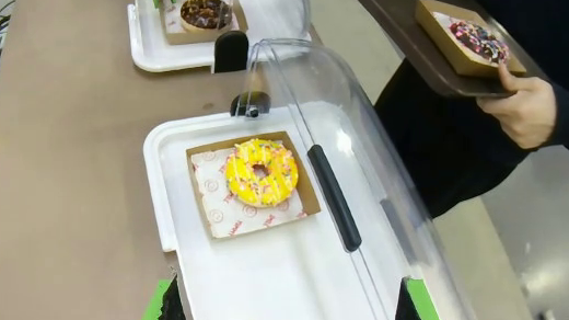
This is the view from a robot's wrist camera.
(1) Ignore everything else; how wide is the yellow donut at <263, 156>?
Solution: About 92 mm
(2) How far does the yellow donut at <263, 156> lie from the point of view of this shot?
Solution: About 510 mm
